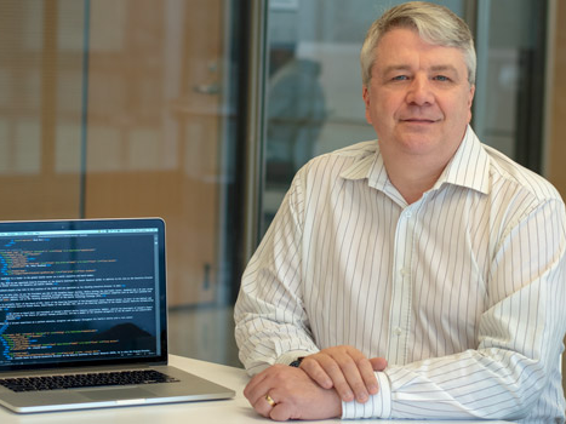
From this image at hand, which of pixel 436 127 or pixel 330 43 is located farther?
pixel 330 43

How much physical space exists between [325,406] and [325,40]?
2412 millimetres

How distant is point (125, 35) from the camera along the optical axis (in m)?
4.12

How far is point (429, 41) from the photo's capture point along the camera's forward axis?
210 centimetres

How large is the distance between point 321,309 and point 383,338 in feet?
0.50

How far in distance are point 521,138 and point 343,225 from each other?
2.30 meters

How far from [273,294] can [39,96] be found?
6.87 feet

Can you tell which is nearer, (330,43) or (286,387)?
(286,387)

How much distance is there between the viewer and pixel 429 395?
1793mm

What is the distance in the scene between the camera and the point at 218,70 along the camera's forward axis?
4219 millimetres

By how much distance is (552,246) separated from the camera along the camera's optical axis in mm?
1951

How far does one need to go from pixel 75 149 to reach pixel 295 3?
1010 mm

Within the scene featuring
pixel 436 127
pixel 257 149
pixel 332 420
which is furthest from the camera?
pixel 257 149

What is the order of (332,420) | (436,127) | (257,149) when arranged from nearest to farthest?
(332,420) < (436,127) < (257,149)

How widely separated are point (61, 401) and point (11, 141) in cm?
239

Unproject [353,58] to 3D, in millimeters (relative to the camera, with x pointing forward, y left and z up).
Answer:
(3899, -260, 567)

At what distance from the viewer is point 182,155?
428 centimetres

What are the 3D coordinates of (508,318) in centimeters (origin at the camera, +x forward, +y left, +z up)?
(189, -41, -19)

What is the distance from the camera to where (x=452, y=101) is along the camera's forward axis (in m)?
2.12

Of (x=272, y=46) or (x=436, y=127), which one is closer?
(x=436, y=127)

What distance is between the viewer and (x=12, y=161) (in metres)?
3.96

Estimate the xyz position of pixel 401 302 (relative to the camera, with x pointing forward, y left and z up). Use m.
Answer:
(2.14, -0.24, -0.18)

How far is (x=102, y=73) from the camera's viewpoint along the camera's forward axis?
410 cm
